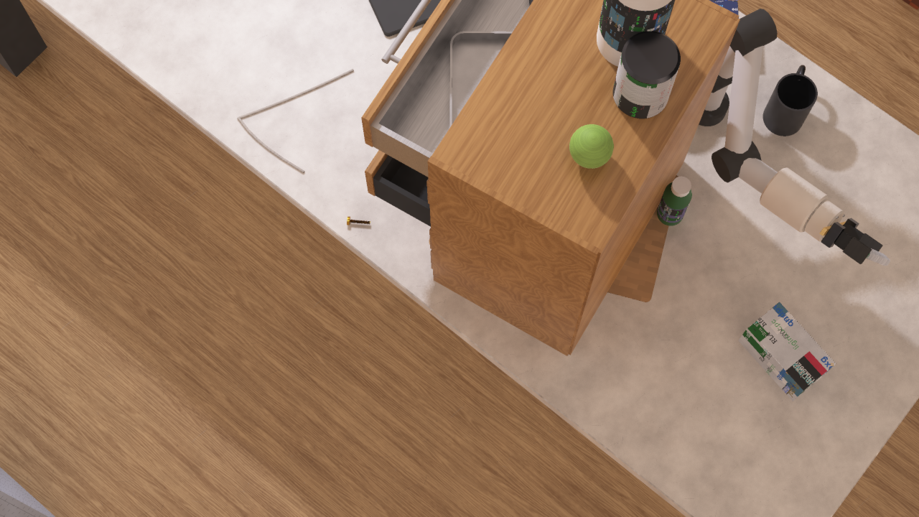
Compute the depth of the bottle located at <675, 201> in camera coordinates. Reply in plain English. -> From the lens, the bottle located at <675, 201> is about 220 centimeters away.
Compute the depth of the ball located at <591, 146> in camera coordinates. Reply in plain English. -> From the lens, the ball located at <591, 146> is about 174 centimeters away.
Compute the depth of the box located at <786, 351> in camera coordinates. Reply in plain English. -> From the lens, the box located at <786, 351> is about 215 centimeters away.
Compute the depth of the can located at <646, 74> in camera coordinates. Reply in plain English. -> From the lens, the can located at <646, 74> is about 172 centimeters away.
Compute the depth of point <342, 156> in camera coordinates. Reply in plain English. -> From the lens, point <342, 156> is about 233 centimeters away.
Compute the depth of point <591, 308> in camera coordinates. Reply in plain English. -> From the lens, point <591, 308> is about 210 centimeters away.
